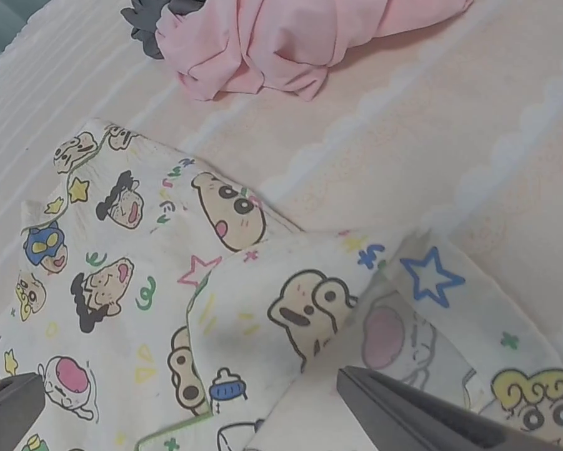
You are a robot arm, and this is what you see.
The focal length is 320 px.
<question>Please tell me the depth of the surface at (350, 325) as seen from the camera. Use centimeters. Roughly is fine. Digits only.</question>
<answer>15</answer>
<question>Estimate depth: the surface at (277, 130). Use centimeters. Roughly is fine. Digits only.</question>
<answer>21</answer>
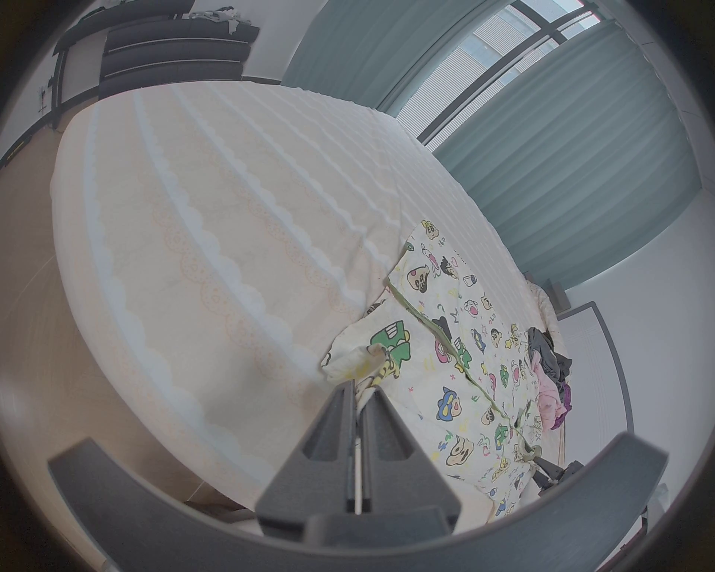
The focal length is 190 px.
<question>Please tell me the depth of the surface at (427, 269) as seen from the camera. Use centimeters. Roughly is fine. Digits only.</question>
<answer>30</answer>
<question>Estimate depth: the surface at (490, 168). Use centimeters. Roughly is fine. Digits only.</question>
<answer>112</answer>
